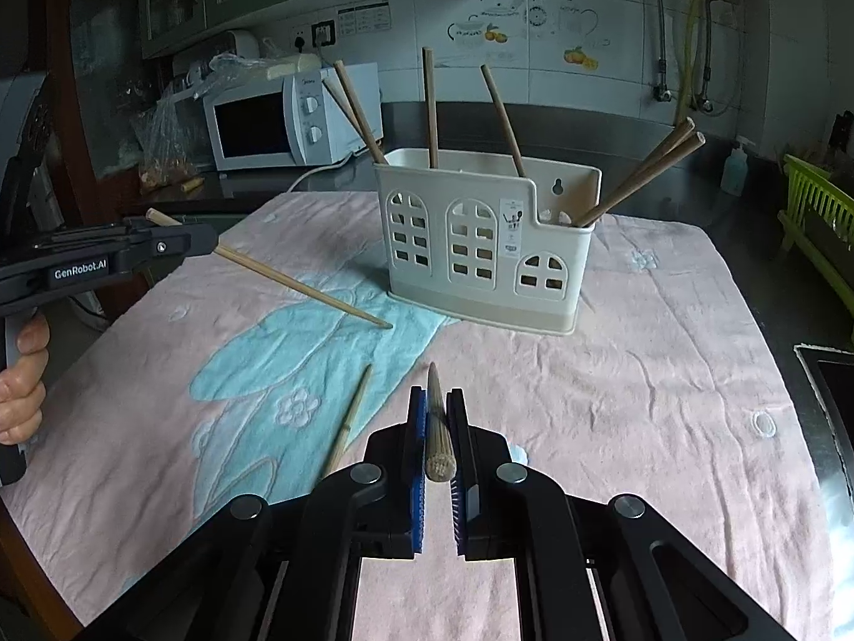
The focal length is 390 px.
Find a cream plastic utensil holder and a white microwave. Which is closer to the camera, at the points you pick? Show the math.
Cream plastic utensil holder: pixel (471, 248), depth ≈ 32.4 cm
White microwave: pixel (270, 122), depth ≈ 84.3 cm
Comparison: 32.4 < 84.3
Closer to the camera: cream plastic utensil holder
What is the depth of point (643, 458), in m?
0.229
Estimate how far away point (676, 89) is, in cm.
79.1
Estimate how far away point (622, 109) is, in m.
0.894
